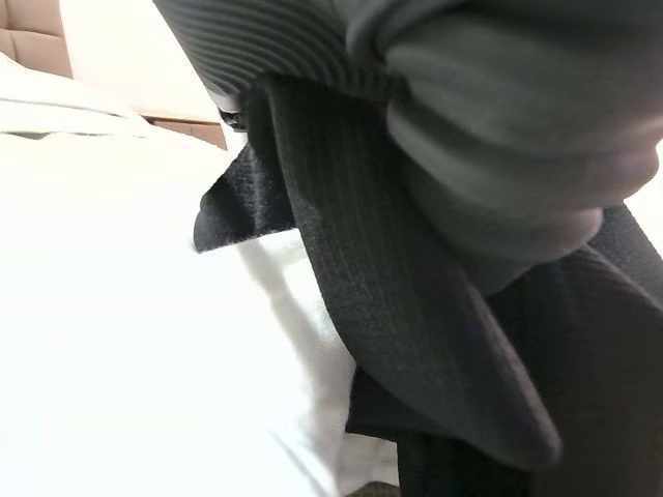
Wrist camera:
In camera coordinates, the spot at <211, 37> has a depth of 7.1 centimetres.
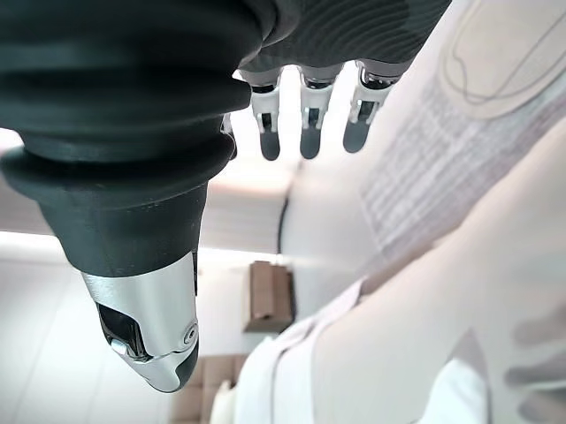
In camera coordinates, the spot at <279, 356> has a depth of 104.4 centimetres.
